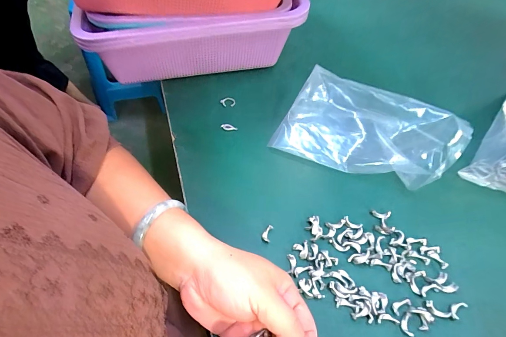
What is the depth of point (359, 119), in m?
0.30
